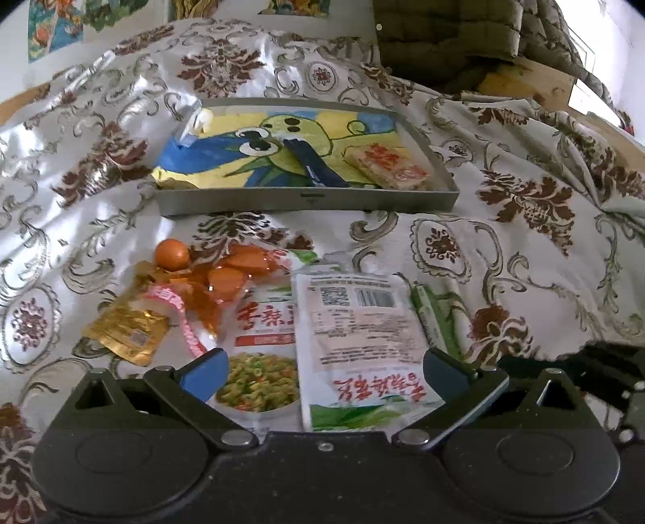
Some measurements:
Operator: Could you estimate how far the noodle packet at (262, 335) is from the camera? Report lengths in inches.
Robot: About 7.7 in
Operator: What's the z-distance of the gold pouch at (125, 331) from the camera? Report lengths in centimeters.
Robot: About 17.7 cm
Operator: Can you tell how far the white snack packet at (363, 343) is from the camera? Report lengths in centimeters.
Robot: About 19.4 cm
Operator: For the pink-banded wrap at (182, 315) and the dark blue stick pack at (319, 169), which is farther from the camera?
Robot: The dark blue stick pack
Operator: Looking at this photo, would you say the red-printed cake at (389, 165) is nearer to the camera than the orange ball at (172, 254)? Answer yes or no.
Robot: No
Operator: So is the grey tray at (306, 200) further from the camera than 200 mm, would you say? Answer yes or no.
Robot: Yes
